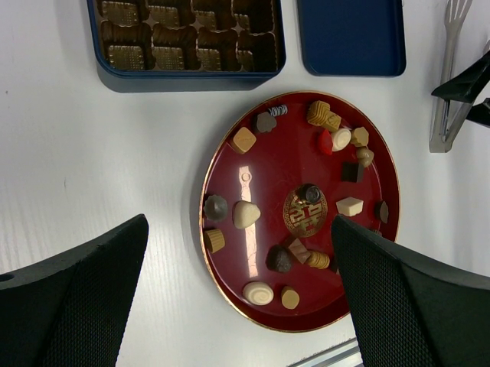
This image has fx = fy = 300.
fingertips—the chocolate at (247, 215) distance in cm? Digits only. 19.6
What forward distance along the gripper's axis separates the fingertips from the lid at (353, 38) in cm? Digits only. 35.0
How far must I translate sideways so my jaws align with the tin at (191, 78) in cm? left 4.6
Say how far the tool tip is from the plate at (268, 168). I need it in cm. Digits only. 22.8
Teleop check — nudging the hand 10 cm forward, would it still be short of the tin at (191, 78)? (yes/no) Yes.
